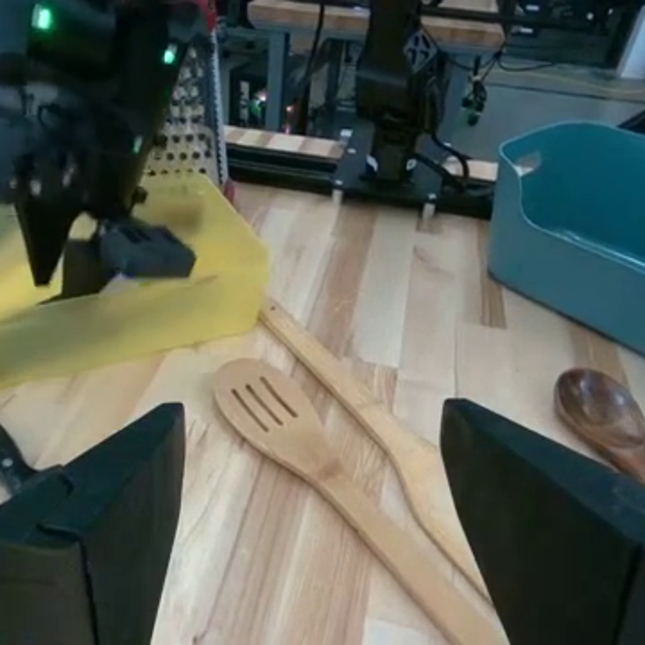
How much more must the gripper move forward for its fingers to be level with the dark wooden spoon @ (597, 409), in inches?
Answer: 10.4 inches.
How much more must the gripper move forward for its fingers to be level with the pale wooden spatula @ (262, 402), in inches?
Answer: 10.9 inches.
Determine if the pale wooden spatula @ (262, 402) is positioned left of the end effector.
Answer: Yes.
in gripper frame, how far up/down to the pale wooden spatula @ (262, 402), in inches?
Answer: 5.4 inches down.
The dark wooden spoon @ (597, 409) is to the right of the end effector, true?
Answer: Yes.
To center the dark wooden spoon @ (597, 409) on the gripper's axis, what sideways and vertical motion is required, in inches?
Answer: 8.6 inches right, 5.4 inches down.
